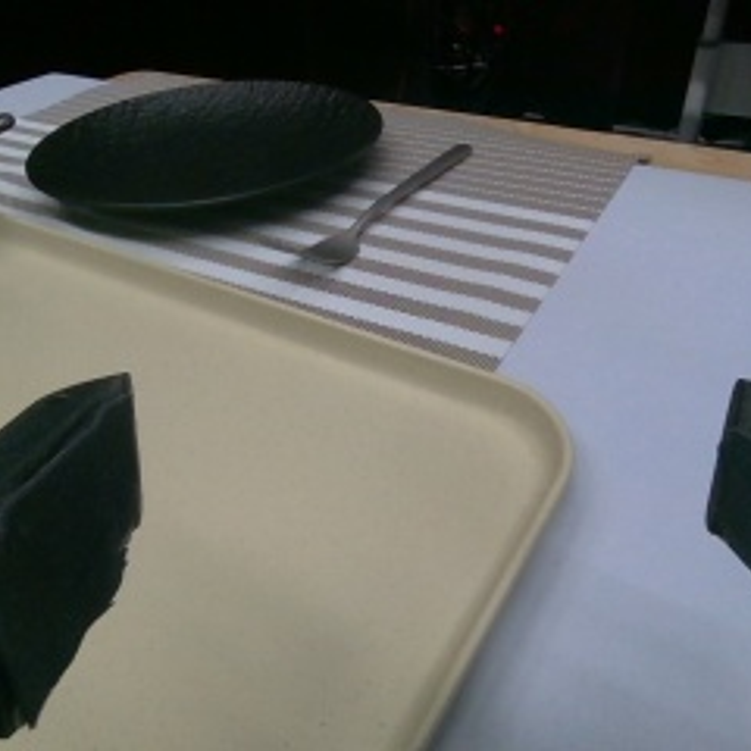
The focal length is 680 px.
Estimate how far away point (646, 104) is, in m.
1.567
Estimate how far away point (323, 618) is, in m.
0.173
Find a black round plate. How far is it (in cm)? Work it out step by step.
Pixel: (208, 145)
Edge pixels: (30, 179), (377, 110)
Apparent size = sqrt((377 - 30)**2 + (179 - 110)**2) = 354 px
Physical size ~ 20.5 cm
Distance from the camera = focal length * physical size / apparent size = 680 * 20.5 / 354 = 39.4 cm
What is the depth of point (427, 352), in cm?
23.9
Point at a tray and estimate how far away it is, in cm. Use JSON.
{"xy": [358, 464], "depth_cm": 21.4}
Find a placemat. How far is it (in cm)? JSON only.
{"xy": [470, 251], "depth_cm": 32.0}
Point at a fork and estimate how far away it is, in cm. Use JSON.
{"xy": [336, 248], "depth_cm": 32.7}
